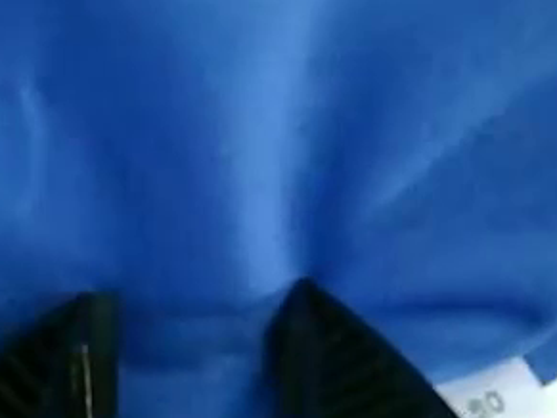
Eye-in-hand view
Depth estimate for pixel 251,56, please. I need it in centimeters. Just the number.
=> 11.4
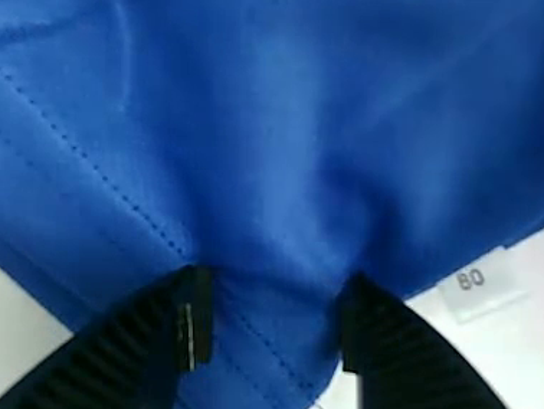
Depth estimate for pixel 310,74, please. I need it in centimeters. Just the number.
=> 11.7
